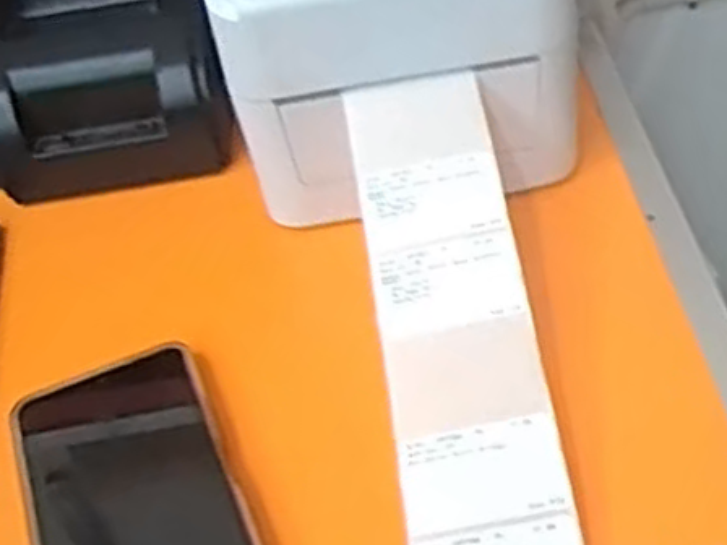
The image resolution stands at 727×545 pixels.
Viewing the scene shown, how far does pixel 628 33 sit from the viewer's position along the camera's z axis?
0.99 metres

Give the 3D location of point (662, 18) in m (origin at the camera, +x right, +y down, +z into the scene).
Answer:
(0.299, -0.252, 0.992)

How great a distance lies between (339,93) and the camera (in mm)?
483

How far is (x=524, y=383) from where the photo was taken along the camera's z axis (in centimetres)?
40.6

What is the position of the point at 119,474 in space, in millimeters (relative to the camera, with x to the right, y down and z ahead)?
(-313, 265, 1371)

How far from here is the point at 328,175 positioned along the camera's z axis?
51.7 cm

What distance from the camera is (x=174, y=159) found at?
23.18 inches

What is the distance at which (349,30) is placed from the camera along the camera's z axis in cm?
46.1

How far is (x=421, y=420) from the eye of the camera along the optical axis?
15.92 inches

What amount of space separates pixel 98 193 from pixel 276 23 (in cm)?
18.2

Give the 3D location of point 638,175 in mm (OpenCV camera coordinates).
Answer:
(147, -51, 528)

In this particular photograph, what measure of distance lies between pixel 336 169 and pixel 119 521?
39.44 inches

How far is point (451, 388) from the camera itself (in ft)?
1.34

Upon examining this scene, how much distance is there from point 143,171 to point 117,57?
6.4 cm

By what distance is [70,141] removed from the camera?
0.58m

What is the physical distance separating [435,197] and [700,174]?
2.407 ft
